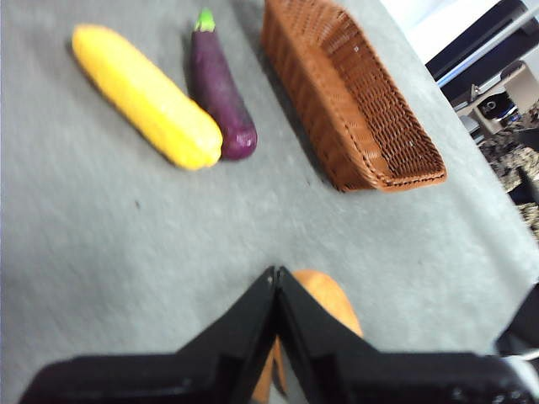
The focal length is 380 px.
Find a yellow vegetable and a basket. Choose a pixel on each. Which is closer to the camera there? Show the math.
Yellow vegetable: at (180, 130), depth: about 27.7 cm
Basket: at (369, 140), depth: about 51.7 cm
Comparison: 27.7 < 51.7
Closer to the camera: yellow vegetable
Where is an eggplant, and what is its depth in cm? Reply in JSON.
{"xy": [216, 93], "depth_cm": 32.7}
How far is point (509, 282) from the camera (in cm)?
59.8
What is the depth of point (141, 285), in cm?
23.8
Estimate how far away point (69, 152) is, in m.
0.25
